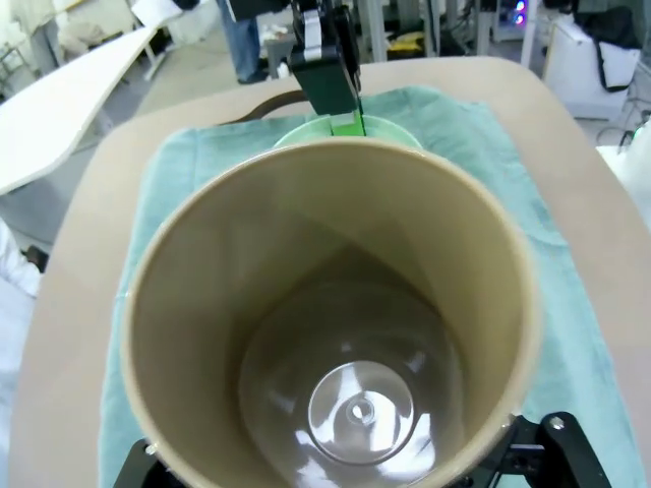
Operator: I'd like the distance from the camera to point (264, 54). Reply in plain English.
Robot: The depth of point (264, 54) is 202.1 centimetres.
Operator: I'd like the distance from the camera to point (465, 126). Reply in plain English.
Robot: The depth of point (465, 126) is 32.5 centimetres.
Operator: I'd like the distance from the camera to point (120, 33). Reply in plain English.
Robot: The depth of point (120, 33) is 229.0 centimetres.
Operator: I'd like the distance from the camera to point (587, 148). Reply in plain English.
Robot: The depth of point (587, 148) is 30.5 centimetres.
Operator: I'd like the distance from the camera to point (42, 295). Reply in plain English.
Robot: The depth of point (42, 295) is 28.8 centimetres.
Operator: I'd like the distance from the camera to point (373, 57). Reply in plain English.
Robot: The depth of point (373, 57) is 157.8 centimetres.
Operator: In this picture, how far from the camera is point (105, 270)? Reply in plain English.
Robot: Looking through the camera, point (105, 270) is about 29.3 centimetres away.
